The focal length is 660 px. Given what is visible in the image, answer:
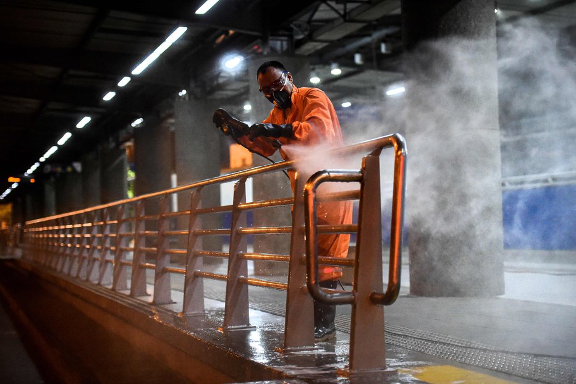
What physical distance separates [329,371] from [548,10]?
1303 cm

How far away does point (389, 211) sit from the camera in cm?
1420

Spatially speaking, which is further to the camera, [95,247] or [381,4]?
[381,4]

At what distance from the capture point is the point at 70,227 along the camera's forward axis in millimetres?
12219

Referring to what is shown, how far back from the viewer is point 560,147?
55.1 ft

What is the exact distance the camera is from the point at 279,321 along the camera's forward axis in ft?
15.8

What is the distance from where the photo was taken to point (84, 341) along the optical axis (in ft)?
21.9

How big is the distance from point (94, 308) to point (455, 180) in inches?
183

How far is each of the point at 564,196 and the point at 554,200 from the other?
0.29 meters

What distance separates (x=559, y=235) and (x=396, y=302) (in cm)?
973

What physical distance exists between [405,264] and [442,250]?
6.45m

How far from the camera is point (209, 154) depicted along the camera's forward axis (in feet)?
59.9

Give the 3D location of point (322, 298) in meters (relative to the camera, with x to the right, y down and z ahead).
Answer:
(0.15, 0.47, 2.89)

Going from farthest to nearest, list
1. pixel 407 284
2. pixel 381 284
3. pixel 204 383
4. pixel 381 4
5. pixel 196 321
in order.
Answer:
pixel 381 4 → pixel 407 284 → pixel 196 321 → pixel 204 383 → pixel 381 284

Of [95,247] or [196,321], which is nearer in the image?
[196,321]

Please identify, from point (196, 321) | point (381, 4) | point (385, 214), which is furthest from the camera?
point (385, 214)

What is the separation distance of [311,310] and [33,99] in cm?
1832

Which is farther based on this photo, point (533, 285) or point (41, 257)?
point (41, 257)

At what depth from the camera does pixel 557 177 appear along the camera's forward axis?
13984 millimetres

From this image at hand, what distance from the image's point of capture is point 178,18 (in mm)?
12703

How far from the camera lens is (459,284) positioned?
737cm

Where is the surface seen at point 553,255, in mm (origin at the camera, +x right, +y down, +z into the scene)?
(5922, 1406, 14633)

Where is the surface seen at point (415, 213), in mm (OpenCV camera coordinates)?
(1500, 248, 7746)
